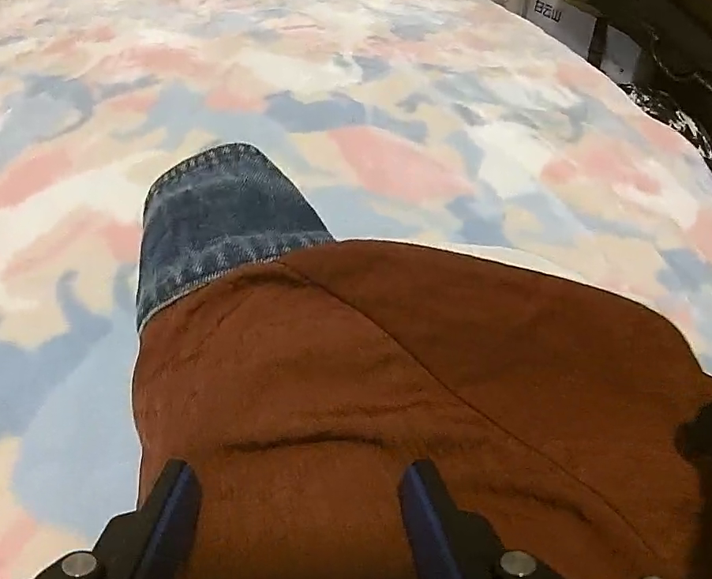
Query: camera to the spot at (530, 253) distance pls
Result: Around 32.4 centimetres
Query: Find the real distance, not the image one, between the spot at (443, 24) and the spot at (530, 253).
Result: Around 52.1 centimetres
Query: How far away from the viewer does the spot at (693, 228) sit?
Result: Around 40.2 centimetres
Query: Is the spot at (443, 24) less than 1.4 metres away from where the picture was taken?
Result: Yes
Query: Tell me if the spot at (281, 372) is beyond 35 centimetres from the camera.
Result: No
